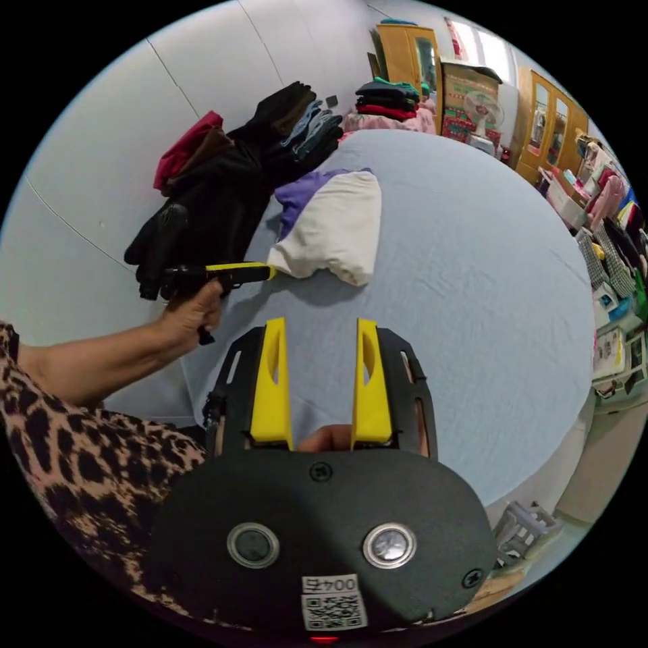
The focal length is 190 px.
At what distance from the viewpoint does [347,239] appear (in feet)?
0.790

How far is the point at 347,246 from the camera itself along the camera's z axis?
0.238 meters

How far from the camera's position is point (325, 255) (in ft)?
0.777
